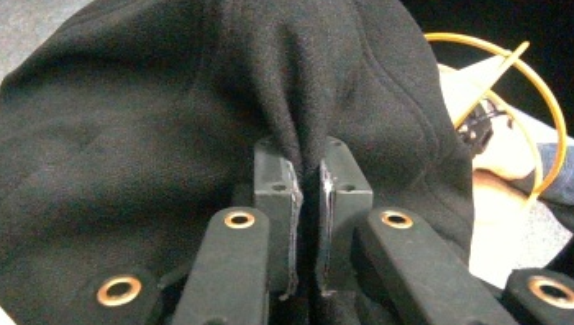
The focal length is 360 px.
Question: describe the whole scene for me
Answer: Two dark gripper jaws at the bottom of the view are closed on a large piece of black fabric, which bunches up into a fold between them. The fabric fills most of the frame. At the right there's a yellow-orange cable, part of a person's arm with something dark around the wrist, and a bit of blue fabric.

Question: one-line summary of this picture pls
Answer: A gripper with dark jaws pinches a large piece of black cloth, with a yellow-orange cable and part of a person visible at the right.

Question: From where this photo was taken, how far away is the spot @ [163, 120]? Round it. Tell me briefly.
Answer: Roughly 12 cm from the viewpoint.

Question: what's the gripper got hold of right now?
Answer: Dark fabric, pinched between the jaws

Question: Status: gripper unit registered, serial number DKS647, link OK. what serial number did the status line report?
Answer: The reported serial number is DKS647.

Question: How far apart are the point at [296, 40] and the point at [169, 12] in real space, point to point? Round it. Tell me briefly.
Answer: Straight line: 5 cm.

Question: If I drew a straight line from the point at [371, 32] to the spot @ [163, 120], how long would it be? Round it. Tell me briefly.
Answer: Somewhere around 9 cm.

